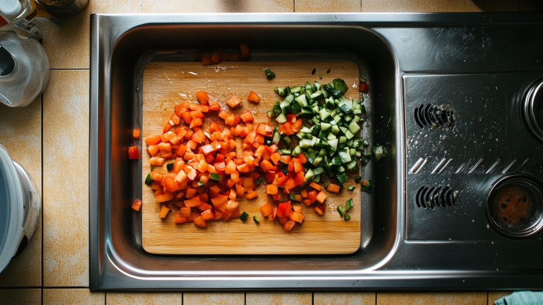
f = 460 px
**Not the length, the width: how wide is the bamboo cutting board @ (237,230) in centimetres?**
That'd be about 31.0 centimetres.

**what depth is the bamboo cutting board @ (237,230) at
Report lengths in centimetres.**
I'd estimate 67.0 centimetres.

